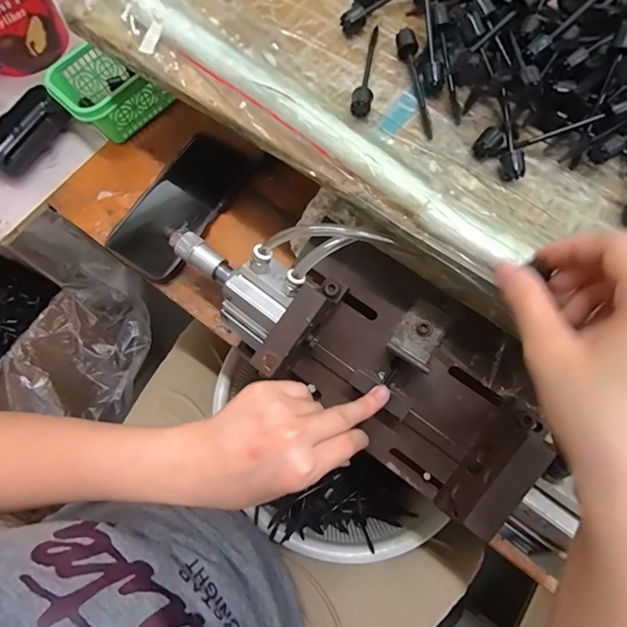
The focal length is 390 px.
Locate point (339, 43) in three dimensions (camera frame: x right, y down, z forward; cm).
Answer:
(2.0, -21.1, 30.8)

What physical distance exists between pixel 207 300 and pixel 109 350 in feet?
1.243

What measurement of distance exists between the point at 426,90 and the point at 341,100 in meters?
0.063

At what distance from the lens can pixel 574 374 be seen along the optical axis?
16.7 cm

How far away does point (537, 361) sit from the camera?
18.0 cm

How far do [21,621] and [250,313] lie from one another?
207mm

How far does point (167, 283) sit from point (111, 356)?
361 millimetres

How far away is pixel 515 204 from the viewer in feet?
0.874

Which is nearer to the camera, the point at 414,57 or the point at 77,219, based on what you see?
the point at 414,57

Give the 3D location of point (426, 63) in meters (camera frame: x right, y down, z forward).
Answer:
(0.082, -0.183, 0.287)

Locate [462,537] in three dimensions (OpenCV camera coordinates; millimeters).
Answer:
(195, 294, 515)

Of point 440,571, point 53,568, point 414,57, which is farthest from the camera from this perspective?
point 440,571

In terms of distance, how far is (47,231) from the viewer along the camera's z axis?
28.19 inches

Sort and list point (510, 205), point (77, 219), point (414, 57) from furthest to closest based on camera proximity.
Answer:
1. point (77, 219)
2. point (414, 57)
3. point (510, 205)

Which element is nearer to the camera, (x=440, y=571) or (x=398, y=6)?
(x=398, y=6)

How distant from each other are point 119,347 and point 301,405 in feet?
1.735

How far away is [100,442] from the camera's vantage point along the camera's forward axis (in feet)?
0.868

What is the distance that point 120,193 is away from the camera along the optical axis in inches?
16.76

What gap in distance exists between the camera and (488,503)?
0.247m

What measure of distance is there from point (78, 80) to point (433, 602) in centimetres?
75.3

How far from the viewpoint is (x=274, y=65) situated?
0.967 feet

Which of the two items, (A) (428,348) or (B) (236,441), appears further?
(A) (428,348)

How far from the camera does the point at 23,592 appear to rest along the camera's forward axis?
0.189m
